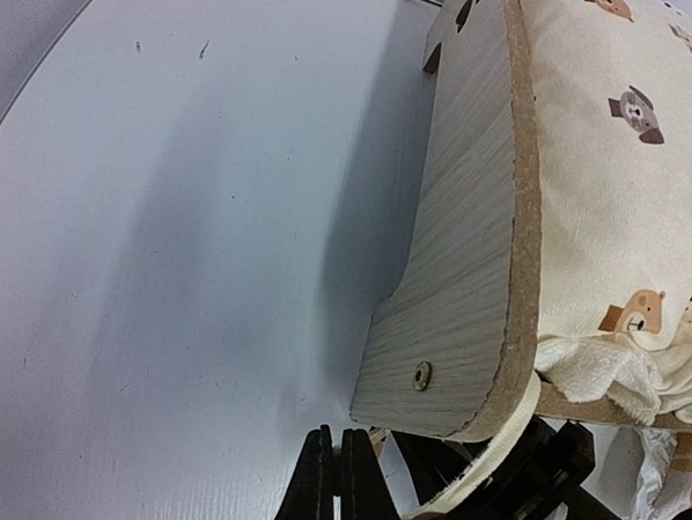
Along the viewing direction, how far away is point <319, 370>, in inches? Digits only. 9.4
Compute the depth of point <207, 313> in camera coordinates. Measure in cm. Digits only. 23.2
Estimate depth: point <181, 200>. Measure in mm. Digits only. 251
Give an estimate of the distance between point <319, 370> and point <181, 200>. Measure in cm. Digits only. 14.5
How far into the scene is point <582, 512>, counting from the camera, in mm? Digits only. 147
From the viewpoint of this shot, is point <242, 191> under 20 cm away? nope
